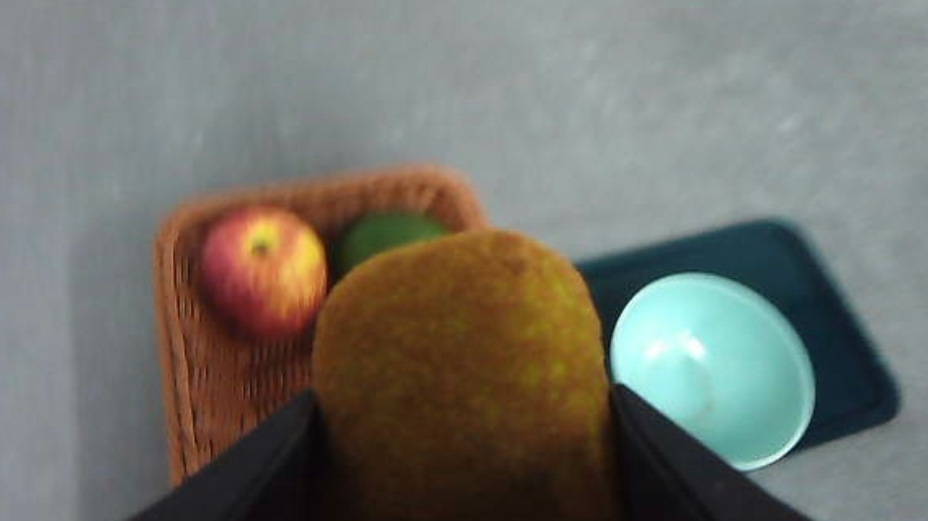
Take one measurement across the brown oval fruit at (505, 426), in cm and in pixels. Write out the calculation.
Actual span ≈ 4.2 cm
Opposite edges: (325, 426), (610, 426)
Span in the image = 610 − 325 = 285 px
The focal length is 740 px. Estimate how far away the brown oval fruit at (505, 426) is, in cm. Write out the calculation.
Distance from the camera = focal length × actual span / span in the image = 740 × 4.2 / 285 = 10.9 cm
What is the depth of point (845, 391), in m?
0.512
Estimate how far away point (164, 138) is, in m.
0.539
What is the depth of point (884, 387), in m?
0.513
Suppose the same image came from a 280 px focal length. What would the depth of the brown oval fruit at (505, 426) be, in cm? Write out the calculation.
Distance from the camera = focal length × actual span / span in the image = 280 × 4.2 / 285 = 4.1 cm
